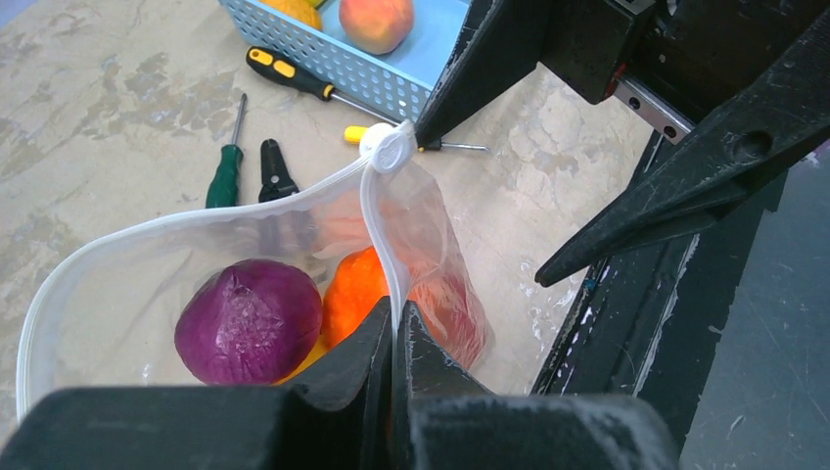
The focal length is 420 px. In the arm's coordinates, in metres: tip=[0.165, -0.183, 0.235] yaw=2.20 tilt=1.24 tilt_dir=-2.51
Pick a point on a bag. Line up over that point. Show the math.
Bag: pixel (116, 293)
Spot straight below the gripper: (409, 371)
Error right in the picture ≈ -0.264 m
Error up in the picture ≈ 0.064 m
Picture right, in the arm's axes = (cos(yaw), sin(yaw)) = (cos(2.20), sin(2.20)) = (-0.589, 0.808)
Picture up, in the arm's axes = (-sin(yaw), cos(yaw)) = (-0.808, -0.589)
Move = error right × picture right + error up × picture up = -0.264 × (-0.589, 0.808) + 0.064 × (-0.808, -0.589) = (0.104, -0.251) m
Goal = tip + move = (0.165, -0.183) + (0.104, -0.251) = (0.269, -0.434) m
Length of the move = √(0.104² + (-0.251)²) = 0.272 m
Already lined up (within 0.02 m)? 0.272 ≥ 0.02, so no
